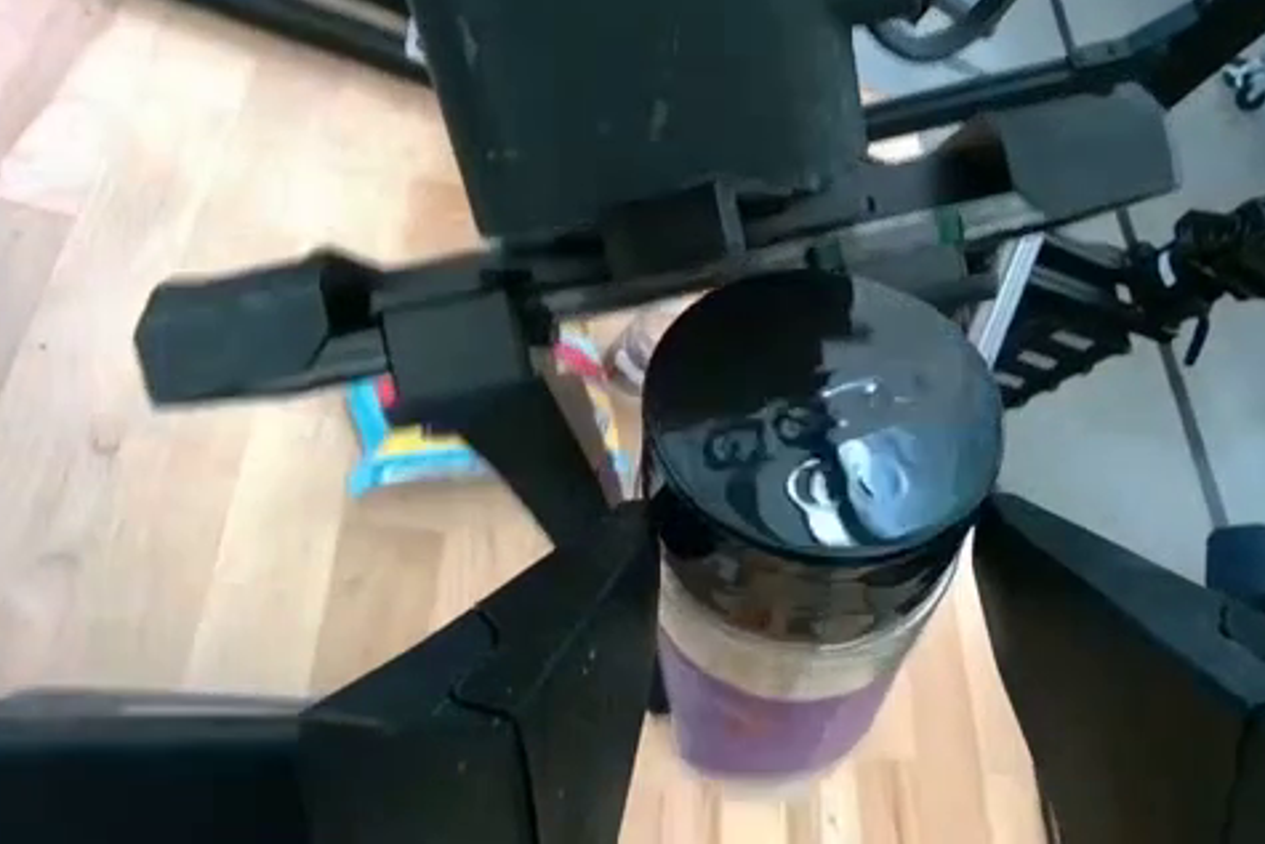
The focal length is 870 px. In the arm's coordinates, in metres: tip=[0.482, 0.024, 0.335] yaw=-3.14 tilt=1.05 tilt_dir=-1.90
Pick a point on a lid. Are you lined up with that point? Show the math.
Lid: at (810, 422)
Going straight down, the gripper lands at: (363, 831)
Gap right in the image ≈ -0.008 m, after correcting for the viewing angle (in raw pixels, the point is right of the landing spot)
Gap up in the image ≈ 0.006 m
Image right, in the arm's axes = (cos(yaw), sin(yaw)) = (cos(-3.14), sin(-3.14)) = (-1.000, -0.002)
Image up, in the arm's axes = (-sin(yaw), cos(yaw)) = (0.002, -1.000)
Move = gap right · image right + gap up · image up = -0.008 · (-1.000, -0.002) + 0.006 · (0.002, -1.000) = (0.008, -0.006) m
New position = tip + move = (0.482, 0.024) + (0.008, -0.006) = (0.490, 0.018) m
Length of the move = √(0.008² + (-0.006)²) = 0.010 m
Lined up (within 0.02 m)? 0.010 < 0.02, so yes
